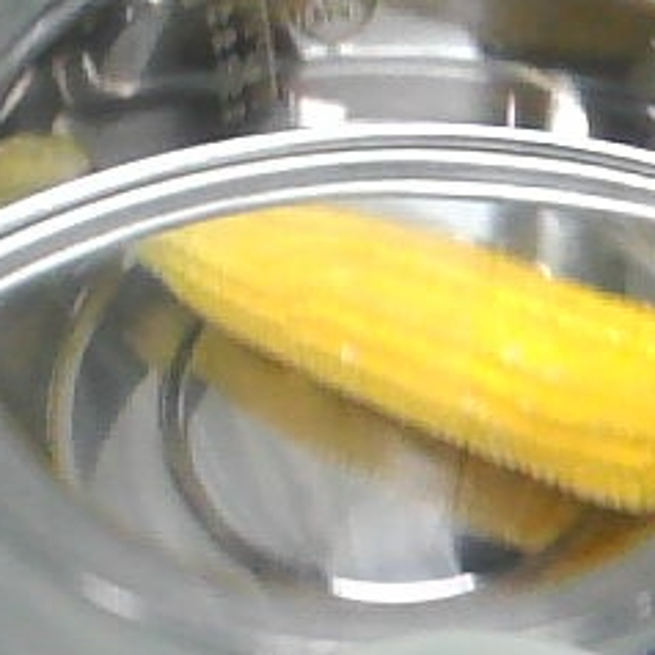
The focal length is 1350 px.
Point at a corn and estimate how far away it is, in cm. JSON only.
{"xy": [565, 383], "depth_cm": 34.0}
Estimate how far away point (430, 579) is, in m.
0.381
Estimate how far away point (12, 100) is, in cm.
33.9
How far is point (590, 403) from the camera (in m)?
0.339
